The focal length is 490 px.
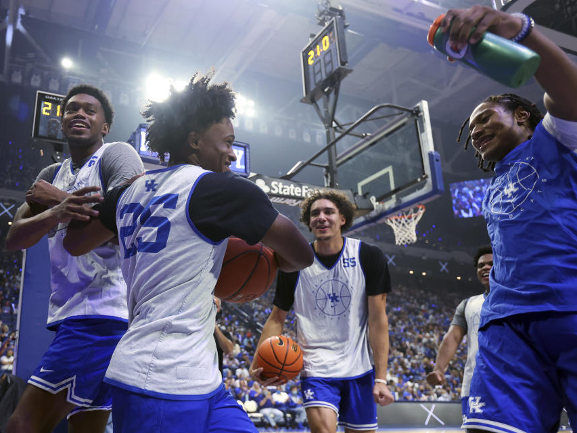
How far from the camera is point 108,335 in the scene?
235 cm

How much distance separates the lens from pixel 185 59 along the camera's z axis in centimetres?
1773

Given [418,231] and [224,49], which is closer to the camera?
[224,49]

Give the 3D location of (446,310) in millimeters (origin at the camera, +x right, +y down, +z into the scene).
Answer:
(7026, 4181, 21898)

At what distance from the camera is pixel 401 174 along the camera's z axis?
8.85 m

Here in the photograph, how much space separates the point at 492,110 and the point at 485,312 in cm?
96

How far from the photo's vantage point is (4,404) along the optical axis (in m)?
3.52

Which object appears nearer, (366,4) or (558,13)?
(558,13)

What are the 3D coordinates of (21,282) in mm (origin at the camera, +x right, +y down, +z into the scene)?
(-2453, 607, 4404)

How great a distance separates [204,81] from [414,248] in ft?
73.8

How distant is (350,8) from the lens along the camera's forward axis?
12865mm

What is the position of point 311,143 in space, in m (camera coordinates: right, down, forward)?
(1.00, -3.20, 21.23)

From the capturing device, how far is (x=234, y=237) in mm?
2148

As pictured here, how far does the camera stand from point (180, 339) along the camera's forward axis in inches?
60.8

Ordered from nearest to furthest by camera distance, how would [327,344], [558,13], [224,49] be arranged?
[327,344], [558,13], [224,49]

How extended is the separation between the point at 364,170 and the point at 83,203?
808 cm

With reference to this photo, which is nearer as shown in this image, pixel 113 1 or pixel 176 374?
pixel 176 374

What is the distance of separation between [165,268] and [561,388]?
1557 mm

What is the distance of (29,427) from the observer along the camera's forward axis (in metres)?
2.16

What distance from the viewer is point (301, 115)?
69.9 ft

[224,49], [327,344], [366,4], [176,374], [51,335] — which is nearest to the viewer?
[176,374]

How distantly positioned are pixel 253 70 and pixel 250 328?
9963mm

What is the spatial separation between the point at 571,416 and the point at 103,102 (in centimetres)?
282
